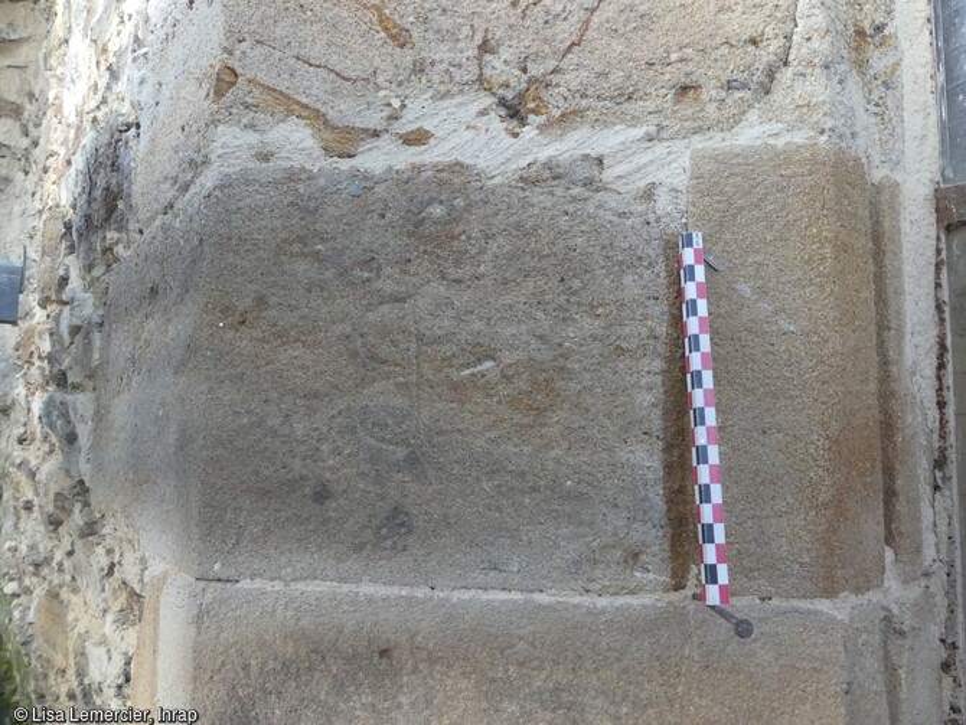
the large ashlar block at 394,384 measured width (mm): 308
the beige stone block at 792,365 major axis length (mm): 241
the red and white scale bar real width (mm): 14
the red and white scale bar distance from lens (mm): 701
